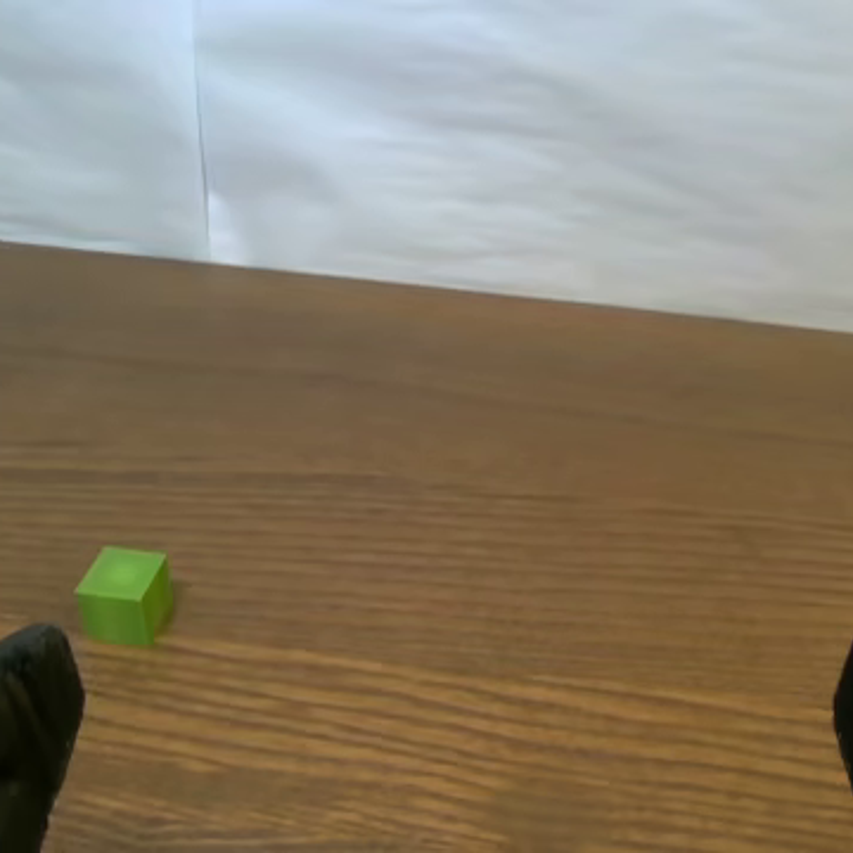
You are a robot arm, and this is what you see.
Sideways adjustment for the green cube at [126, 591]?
left: 136mm

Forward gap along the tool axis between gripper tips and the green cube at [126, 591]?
136mm

